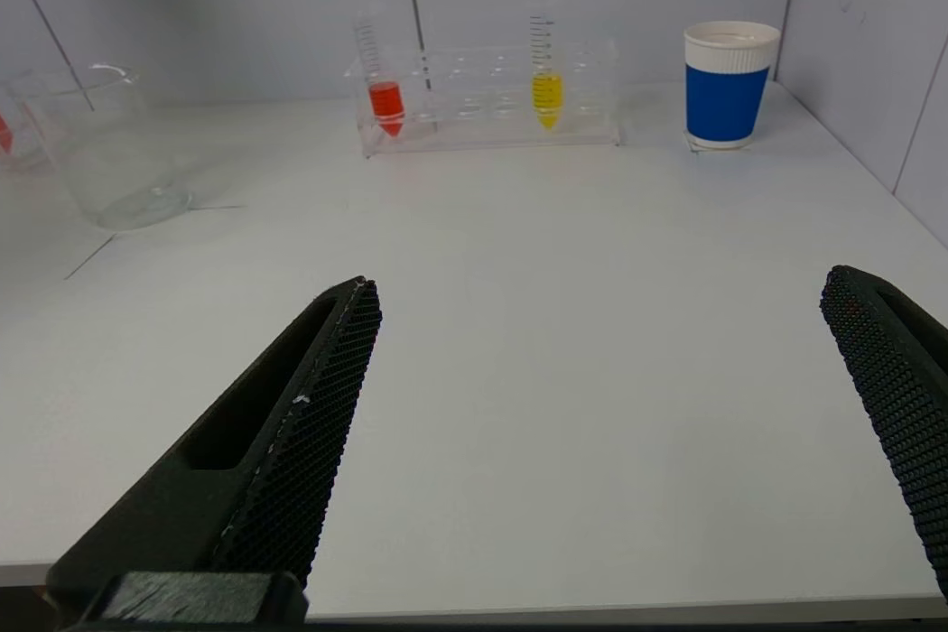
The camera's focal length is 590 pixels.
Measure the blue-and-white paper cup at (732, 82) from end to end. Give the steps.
True span: about 10.9 cm
Edges: (732, 21), (732, 148)
Span in pixels = 148 - 21 = 127 px
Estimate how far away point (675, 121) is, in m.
0.577
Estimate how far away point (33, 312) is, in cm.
36.7
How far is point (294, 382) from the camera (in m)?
0.093
